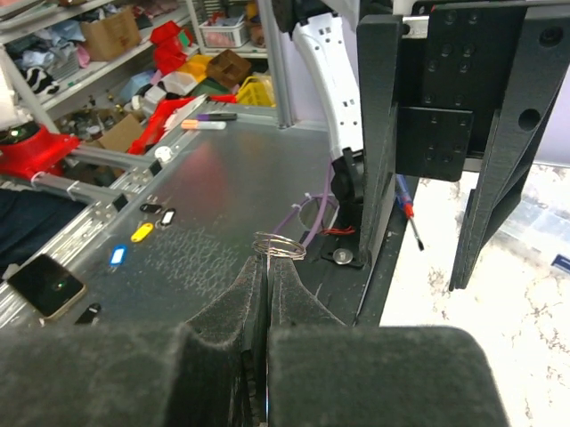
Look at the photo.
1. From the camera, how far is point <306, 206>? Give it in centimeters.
63.8 cm.
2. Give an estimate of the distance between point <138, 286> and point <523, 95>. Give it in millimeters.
Roughly 564 mm in a straight line.
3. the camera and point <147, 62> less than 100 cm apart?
No.
